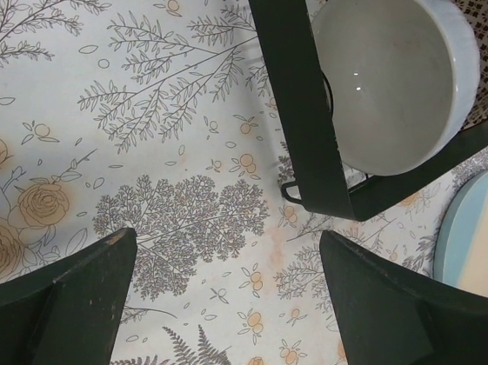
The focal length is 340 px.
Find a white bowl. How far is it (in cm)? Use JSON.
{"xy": [397, 45], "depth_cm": 20.1}
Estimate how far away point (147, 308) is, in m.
0.241
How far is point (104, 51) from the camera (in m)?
0.210
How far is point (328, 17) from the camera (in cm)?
22.0
